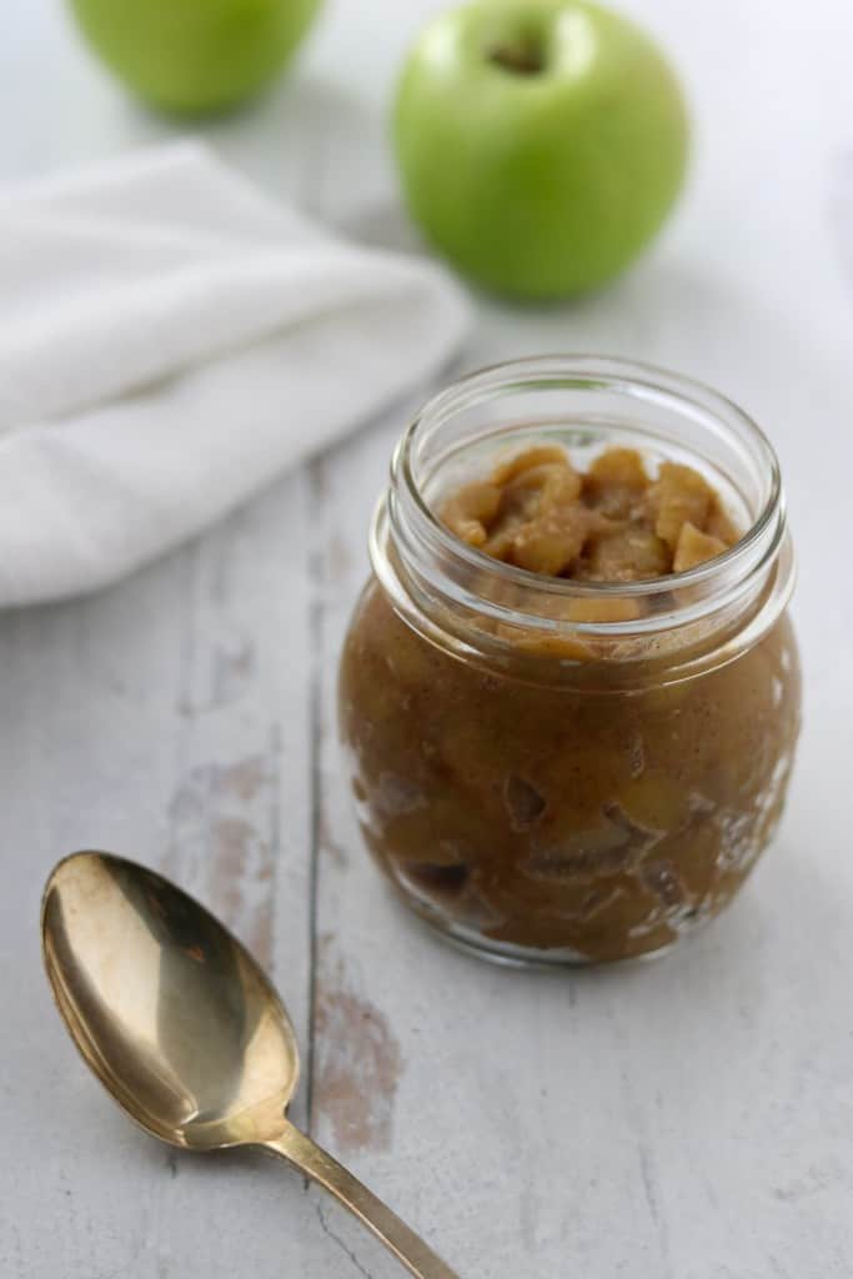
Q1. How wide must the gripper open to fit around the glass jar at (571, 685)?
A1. approximately 8 cm

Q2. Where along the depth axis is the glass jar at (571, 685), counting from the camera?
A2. approximately 37 cm

